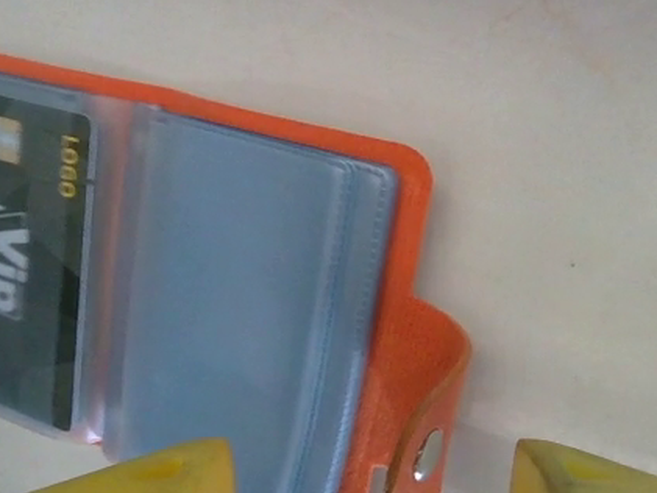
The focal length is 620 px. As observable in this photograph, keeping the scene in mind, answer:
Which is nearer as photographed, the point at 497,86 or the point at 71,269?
the point at 497,86

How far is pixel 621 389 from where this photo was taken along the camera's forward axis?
4.94 inches

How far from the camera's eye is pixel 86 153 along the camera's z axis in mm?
151

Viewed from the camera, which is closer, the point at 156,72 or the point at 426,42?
the point at 426,42

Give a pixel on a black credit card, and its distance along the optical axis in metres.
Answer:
(5, 258), 0.167 metres

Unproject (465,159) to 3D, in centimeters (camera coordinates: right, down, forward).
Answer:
(2.9, -1.8, 12.9)

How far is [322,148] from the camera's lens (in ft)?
0.442

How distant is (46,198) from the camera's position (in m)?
0.158

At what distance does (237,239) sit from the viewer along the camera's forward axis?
139mm

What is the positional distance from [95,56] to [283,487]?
116 mm

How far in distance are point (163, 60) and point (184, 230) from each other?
42 mm

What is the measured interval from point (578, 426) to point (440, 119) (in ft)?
0.240

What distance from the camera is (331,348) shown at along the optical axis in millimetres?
134

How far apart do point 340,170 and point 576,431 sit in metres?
0.076

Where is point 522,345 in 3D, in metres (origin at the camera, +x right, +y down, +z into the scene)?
(0.042, 0.022, 0.132)

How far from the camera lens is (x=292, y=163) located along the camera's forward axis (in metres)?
0.131

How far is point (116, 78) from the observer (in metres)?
0.157
